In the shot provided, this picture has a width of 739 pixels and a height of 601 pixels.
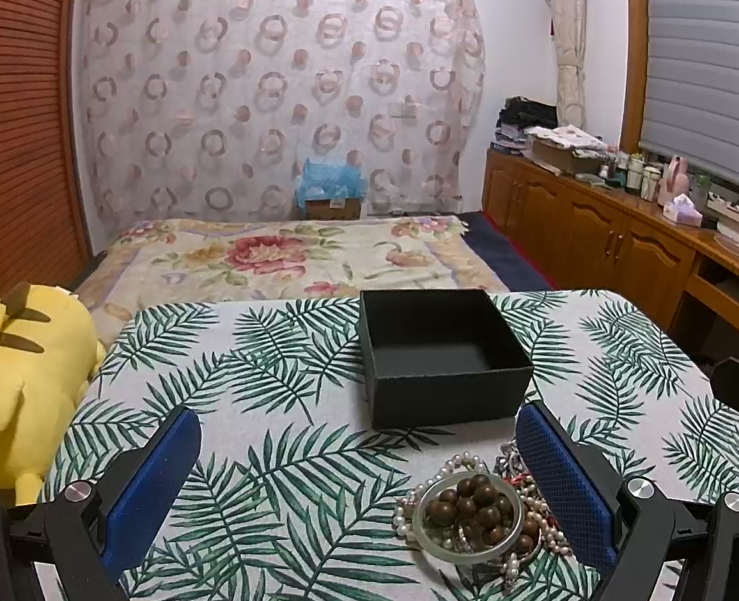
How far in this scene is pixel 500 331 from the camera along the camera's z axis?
13.87 inches

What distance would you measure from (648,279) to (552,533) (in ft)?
4.586

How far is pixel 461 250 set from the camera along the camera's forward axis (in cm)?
138.8

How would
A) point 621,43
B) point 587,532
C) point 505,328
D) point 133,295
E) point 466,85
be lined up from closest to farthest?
1. point 587,532
2. point 505,328
3. point 133,295
4. point 621,43
5. point 466,85

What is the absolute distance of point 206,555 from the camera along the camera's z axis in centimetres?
19.4

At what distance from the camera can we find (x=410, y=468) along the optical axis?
0.270 metres

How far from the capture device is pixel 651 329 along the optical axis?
440 millimetres

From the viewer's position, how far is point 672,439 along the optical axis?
0.908 ft

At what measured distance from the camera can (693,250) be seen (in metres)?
1.007

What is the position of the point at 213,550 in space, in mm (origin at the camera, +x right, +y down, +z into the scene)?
(-97, 159, 198)

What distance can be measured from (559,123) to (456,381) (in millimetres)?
2254

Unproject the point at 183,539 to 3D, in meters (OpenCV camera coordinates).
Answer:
(-0.119, 0.156, 0.201)

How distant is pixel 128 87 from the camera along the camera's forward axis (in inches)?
62.59

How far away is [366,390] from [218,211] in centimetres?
202.2

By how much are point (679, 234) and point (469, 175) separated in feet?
4.761

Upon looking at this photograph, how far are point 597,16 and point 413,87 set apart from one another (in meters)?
1.232

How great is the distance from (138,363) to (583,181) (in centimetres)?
184.2

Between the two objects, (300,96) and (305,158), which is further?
(305,158)

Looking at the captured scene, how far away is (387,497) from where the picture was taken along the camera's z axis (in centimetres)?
24.8

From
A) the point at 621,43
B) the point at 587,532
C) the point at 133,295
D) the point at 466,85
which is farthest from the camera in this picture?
the point at 466,85

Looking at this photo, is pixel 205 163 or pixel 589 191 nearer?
pixel 589 191

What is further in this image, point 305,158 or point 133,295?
point 305,158

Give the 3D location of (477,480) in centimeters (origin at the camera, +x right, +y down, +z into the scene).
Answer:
(6.8, 11.4, 22.4)
